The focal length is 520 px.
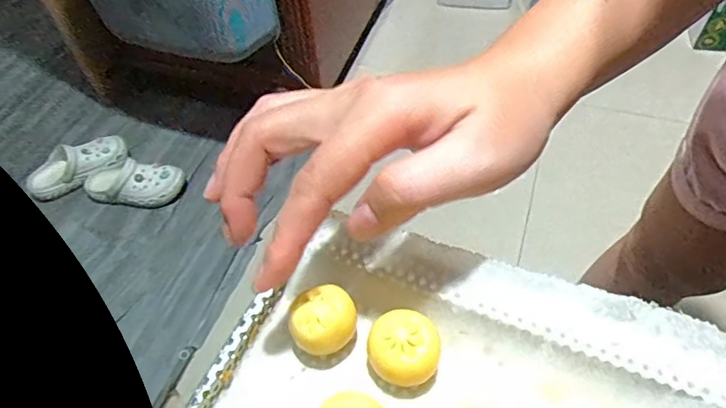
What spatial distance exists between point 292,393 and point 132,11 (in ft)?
3.479

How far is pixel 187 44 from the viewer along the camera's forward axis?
112.5 centimetres

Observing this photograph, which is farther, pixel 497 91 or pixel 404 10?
pixel 404 10

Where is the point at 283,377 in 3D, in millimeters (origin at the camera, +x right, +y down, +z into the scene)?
(-33, 72, 213)

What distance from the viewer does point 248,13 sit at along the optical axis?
1.126 m

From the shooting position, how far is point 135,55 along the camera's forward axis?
1.343 meters

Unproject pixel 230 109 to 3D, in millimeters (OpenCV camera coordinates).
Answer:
(-381, -272, 1488)

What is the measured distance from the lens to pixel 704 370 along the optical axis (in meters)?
0.192

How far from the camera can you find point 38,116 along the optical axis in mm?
1583

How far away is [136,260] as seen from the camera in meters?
1.216

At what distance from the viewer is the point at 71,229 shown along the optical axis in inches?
51.02

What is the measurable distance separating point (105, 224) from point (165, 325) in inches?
13.60

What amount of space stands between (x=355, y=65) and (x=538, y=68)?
1395 millimetres

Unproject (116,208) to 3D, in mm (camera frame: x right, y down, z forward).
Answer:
(-621, 12, 1300)

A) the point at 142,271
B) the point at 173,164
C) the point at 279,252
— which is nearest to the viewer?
the point at 279,252

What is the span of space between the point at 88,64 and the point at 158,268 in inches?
24.87

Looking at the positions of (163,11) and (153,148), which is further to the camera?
(153,148)

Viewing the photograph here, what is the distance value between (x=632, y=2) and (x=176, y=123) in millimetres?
1404

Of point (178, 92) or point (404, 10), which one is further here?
point (404, 10)

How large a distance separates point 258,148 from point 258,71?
1307mm

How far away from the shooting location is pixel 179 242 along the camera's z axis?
1233 millimetres

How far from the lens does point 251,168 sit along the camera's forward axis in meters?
0.206

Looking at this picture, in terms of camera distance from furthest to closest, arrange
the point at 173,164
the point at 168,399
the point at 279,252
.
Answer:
the point at 173,164
the point at 168,399
the point at 279,252
